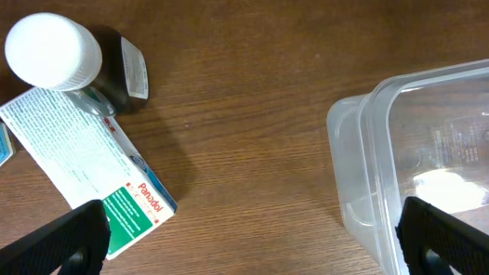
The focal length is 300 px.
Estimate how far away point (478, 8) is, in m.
0.27
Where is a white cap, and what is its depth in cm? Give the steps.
Pixel: (54, 57)
Edges: (36, 85), (69, 20)
Apparent size = √((69 - 36)² + (85 - 20)²) = 73 px
Physical size ≈ 2.9 cm
Distance from the camera = focal length × physical size / apparent size = 300 × 2.9 / 73 = 11.9 cm
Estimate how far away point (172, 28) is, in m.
0.23
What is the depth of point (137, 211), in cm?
19.8
